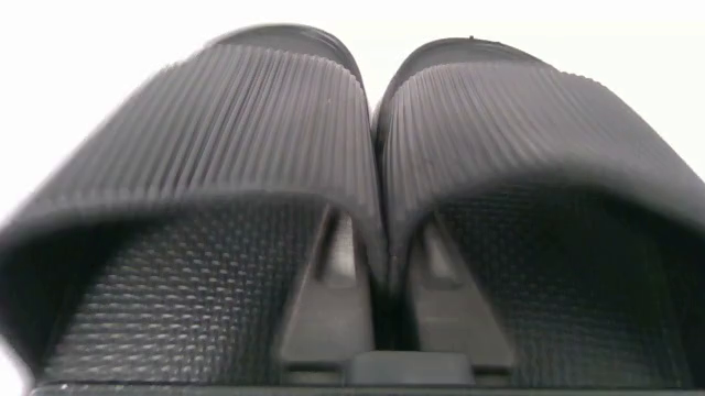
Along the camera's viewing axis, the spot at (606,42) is 211 mm out.
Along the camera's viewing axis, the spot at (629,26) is 215 mm out.
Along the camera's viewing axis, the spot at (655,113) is 186 mm out.
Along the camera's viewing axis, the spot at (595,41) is 212 mm out.
